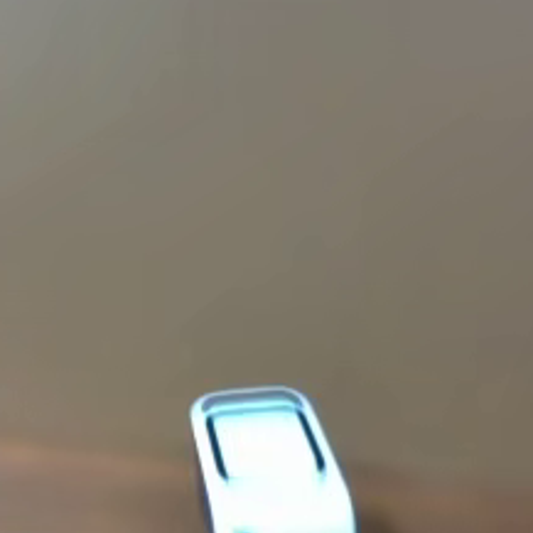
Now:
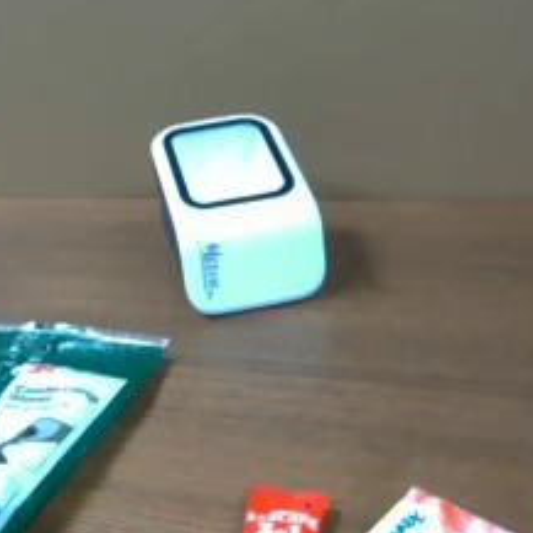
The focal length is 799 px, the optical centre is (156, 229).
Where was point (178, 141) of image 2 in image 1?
[216, 411]
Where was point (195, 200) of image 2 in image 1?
[231, 479]
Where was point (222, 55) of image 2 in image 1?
[262, 331]
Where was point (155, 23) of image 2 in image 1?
[202, 297]
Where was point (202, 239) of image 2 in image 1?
[238, 526]
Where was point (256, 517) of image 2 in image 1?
out of view
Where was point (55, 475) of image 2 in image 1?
out of view
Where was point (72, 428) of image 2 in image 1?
out of view
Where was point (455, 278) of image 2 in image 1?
out of view
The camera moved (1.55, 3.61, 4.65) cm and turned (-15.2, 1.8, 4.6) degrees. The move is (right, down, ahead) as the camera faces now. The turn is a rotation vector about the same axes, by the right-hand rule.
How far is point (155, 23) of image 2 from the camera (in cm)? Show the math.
Match in image 1: (202, 297)
Lens distortion: small
Corrected for the turn = (202, 297) rotated by (15.2, -1.8, -4.6) degrees = (174, 81)
Parallax in y = 81 − 23 = 58 px
Pixels from centre = 81 − 229 = -148 px
Depth = (focal length × move down − pixels from centre × move ahead) / parallax = (799 × 3.61 − (-148) × 4.65) / 58 = (2884.39 − (-688.2)) / 58 = 3572.59 / 58 = 61.6 cm
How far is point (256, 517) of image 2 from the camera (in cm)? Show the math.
Match in image 1: out of view, so can't triangulate
Depth ≈ 32.7 cm
